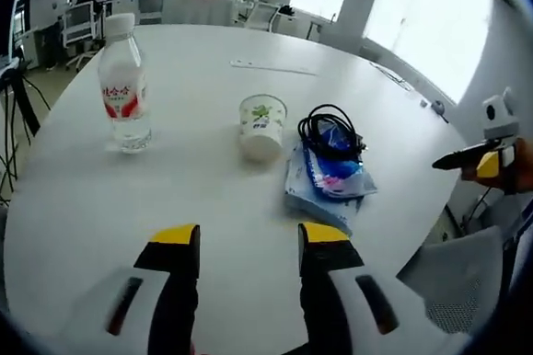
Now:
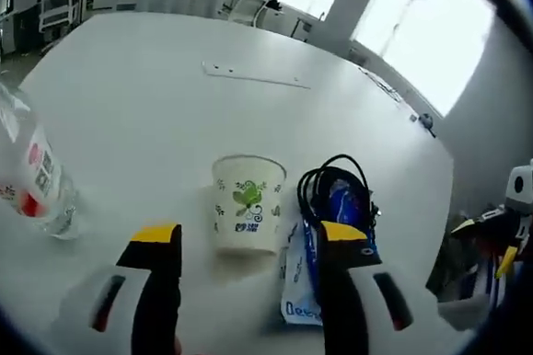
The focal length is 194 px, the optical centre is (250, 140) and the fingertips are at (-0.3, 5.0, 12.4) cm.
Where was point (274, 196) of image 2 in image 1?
[277, 114]
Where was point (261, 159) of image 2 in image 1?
[270, 97]
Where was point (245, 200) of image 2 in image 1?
[259, 114]
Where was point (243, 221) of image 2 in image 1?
[258, 123]
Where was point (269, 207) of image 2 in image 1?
[273, 117]
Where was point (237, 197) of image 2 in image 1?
[254, 113]
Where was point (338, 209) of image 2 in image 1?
[328, 138]
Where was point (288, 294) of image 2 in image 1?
[291, 184]
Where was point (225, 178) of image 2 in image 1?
[247, 107]
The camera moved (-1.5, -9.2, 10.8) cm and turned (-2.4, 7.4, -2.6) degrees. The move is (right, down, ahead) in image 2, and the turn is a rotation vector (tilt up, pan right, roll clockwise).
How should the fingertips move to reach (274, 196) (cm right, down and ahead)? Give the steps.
Same point in image 1: (277, 114)
Lens distortion: small
Corrected for the turn = (277, 114) rotated by (2.4, -7.4, 2.6) degrees = (253, 107)
Disparity in y = 107 - 196 = -89 px
Pixels from centre = 107 - 140 = -33 px
Depth = (focal length * move down - pixels from centre * move ahead) / disparity = (194 * (-9.2) - (-33) * 10.8) / (-89) = (-1784.8 - (-356.4)) / (-89) = -1428.4 / (-89) = 16.0 cm
Right of the camera = (x - centre x) * depth / focal length = (274 - 250) * 16.0 / 194 = 2.0 cm
Down from the camera = (y - centre y) * depth / focal length = (196 - 140) * 16.0 / 194 = 4.6 cm
From the fingertips = (right, down, depth) - fingertips = (2.0, 4.6, 16.0) - (-0.3, 5.0, 12.4) = (2.3, -0.4, 3.6) cm
Between the fingers? no
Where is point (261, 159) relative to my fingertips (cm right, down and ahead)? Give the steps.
Same point in image 1: (270, 97)
Lens distortion: small
Corrected for the turn = (270, 97) rotated by (2.4, -7.4, 2.6) degrees = (247, 89)
Disparity in y = 89 - 159 = -70 px
Pixels from centre = 89 - 140 = -51 px
Depth = (focal length * move down - pixels from centre * move ahead) / disparity = (194 * (-9.2) - (-51) * 10.8) / (-70) = (-1784.8 - (-550.8)) / (-70) = -1234 / (-70) = 17.6 cm
Right of the camera = (x - centre x) * depth / focal length = (261 - 250) * 17.6 / 194 = 1.0 cm
Down from the camera = (y - centre y) * depth / focal length = (159 - 140) * 17.6 / 194 = 1.7 cm
From the fingertips = (right, down, depth) - fingertips = (1.0, 1.7, 17.6) - (-0.3, 5.0, 12.4) = (1.3, -3.3, 5.2) cm
Between the fingers? no
